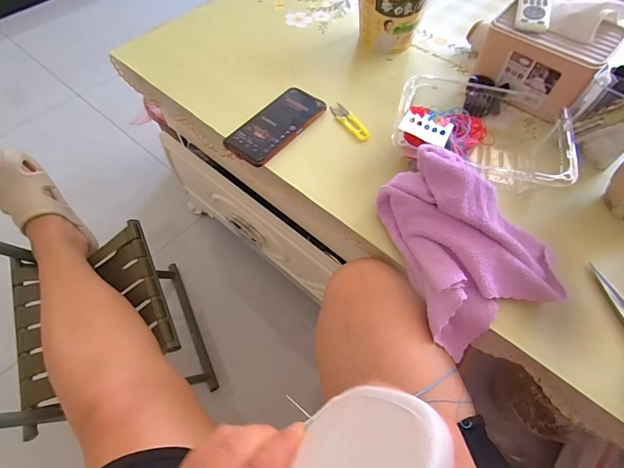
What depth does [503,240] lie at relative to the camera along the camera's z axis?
1.305 ft

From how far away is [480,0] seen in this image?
77.8cm

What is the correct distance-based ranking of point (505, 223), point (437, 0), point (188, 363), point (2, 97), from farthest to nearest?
point (2, 97) > point (188, 363) > point (437, 0) > point (505, 223)

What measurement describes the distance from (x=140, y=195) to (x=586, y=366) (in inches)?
48.28

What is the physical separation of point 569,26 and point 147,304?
0.80 meters

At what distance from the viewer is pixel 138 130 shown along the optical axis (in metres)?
1.34

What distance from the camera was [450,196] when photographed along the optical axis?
40.1 centimetres

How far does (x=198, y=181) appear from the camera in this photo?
0.83 meters

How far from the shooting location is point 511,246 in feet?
1.31

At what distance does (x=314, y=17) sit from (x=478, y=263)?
61.4 centimetres

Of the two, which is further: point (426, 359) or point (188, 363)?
point (188, 363)

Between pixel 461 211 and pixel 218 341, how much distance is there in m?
0.91

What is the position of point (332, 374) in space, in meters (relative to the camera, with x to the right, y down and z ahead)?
(0.025, 0.167, 0.428)

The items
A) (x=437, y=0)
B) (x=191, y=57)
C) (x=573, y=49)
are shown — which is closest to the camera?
(x=573, y=49)

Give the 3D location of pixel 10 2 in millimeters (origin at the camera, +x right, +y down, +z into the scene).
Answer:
(-1508, -1161, 1804)

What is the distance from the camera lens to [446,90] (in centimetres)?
60.5

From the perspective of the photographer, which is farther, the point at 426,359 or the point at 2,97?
the point at 2,97

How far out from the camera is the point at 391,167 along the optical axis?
524 mm

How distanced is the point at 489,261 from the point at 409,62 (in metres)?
0.43

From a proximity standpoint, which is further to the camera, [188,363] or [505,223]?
[188,363]

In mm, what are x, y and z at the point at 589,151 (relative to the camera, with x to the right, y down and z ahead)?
(390, -116, 506)

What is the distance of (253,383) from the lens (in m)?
1.08

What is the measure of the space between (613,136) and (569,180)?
11.9 cm
